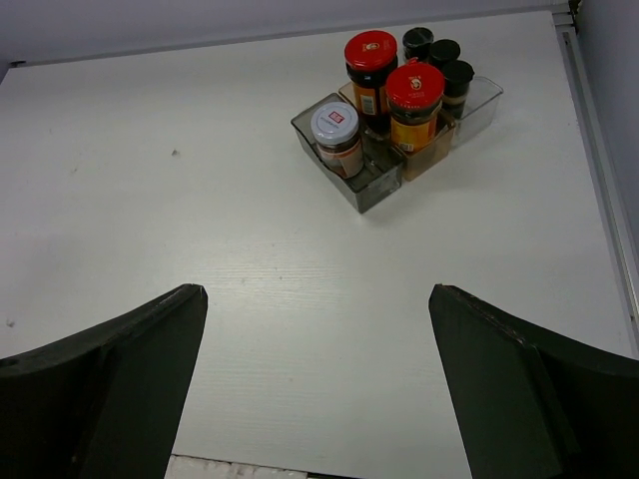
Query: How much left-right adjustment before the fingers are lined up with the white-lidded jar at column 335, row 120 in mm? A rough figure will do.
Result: Right by 22 millimeters
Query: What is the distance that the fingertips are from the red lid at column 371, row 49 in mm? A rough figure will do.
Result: Roughly 424 millimeters
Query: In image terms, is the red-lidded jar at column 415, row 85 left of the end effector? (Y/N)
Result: N
